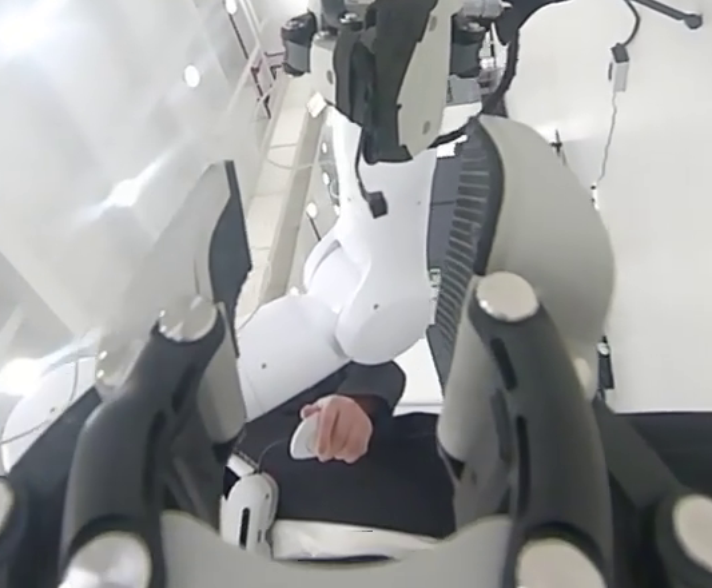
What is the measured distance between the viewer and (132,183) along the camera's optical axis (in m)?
5.372

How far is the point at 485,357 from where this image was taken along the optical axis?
8.4 cm

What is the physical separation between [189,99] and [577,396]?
653.2 centimetres

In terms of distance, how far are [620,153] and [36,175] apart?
13.724 feet

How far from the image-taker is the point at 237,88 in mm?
6721

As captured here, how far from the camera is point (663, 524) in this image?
0.246 feet

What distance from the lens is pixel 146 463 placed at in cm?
7.7

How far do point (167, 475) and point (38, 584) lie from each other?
1.7 cm

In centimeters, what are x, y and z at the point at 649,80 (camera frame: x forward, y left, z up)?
(280.1, -144.7, 105.7)

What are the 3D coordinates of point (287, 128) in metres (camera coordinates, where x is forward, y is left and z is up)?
(6.949, 0.832, 2.030)

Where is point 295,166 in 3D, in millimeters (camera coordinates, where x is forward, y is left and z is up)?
(6694, 699, 1509)

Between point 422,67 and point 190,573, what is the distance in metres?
0.177

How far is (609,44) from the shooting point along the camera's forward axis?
10.726 feet

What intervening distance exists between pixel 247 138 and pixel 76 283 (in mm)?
2862

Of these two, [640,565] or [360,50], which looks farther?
[360,50]

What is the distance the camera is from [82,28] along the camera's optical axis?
4.649 metres

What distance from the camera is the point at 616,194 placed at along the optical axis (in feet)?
12.378

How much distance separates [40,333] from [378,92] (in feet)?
17.436

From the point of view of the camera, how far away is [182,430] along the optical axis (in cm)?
8.4
